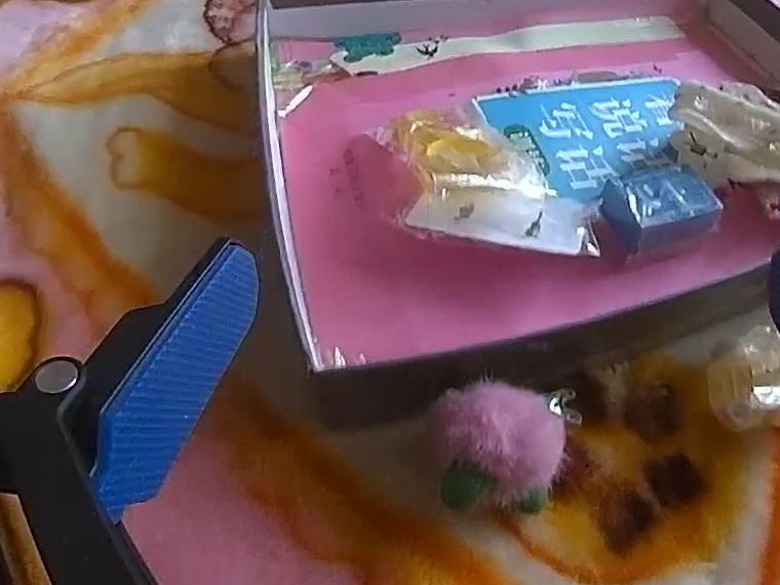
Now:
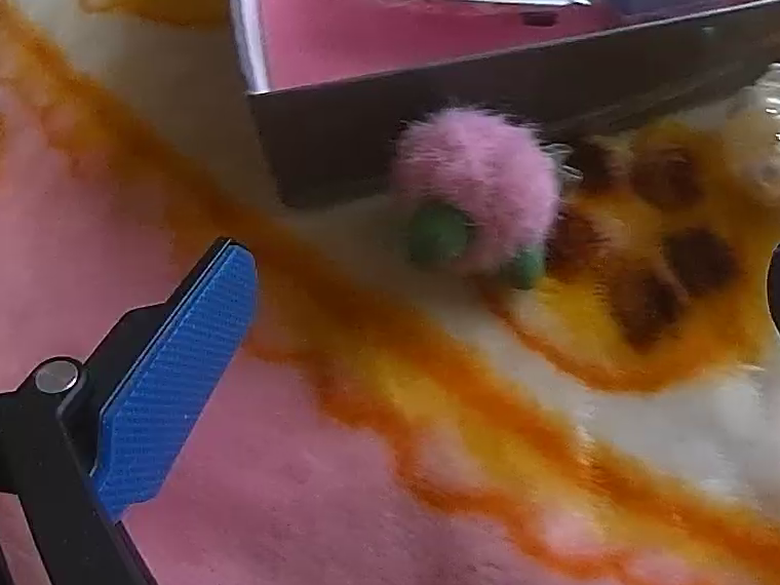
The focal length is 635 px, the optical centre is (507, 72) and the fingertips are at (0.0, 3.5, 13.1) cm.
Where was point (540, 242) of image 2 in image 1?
[547, 484]
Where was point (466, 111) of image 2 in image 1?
[494, 385]
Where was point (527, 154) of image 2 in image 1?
[545, 426]
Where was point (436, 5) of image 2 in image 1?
[459, 241]
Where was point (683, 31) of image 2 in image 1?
[681, 299]
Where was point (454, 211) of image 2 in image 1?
[484, 473]
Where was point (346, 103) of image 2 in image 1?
[391, 374]
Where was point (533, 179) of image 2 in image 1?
[548, 447]
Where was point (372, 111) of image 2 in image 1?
[412, 377]
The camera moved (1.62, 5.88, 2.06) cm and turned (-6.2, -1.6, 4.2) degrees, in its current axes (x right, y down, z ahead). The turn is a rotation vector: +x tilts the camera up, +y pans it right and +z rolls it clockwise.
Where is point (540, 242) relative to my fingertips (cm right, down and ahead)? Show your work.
Same point in image 1: (547, 484)
Lens distortion: too large to triangulate
Depth: about 13.9 cm
Right of the camera = (x - centre x) * depth / focal length = (540 - 507) * 13.9 / 635 = 0.7 cm
Down from the camera = (y - centre y) * depth / focal length = (242 - 72) * 13.9 / 635 = 3.7 cm
Offset = (right, down, depth) - fingertips = (0.7, 3.7, 13.9) - (0.0, 3.5, 13.1) = (0.7, 0.2, 0.8) cm
Between the fingers? maybe
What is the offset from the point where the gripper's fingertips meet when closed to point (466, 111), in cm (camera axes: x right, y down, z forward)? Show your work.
Same point in image 1: (494, 385)
Lens distortion: too large to triangulate
Depth: about 14.4 cm
Right of the camera = (x - centre x) * depth / focal length = (466 - 507) * 14.4 / 635 = -0.9 cm
Down from the camera = (y - centre y) * depth / focal length = (111 - 72) * 14.4 / 635 = 0.9 cm
Offset = (right, down, depth) - fingertips = (-0.9, 0.9, 14.4) - (0.0, 3.5, 13.1) = (-0.9, -2.6, 1.3) cm
Between the fingers? no
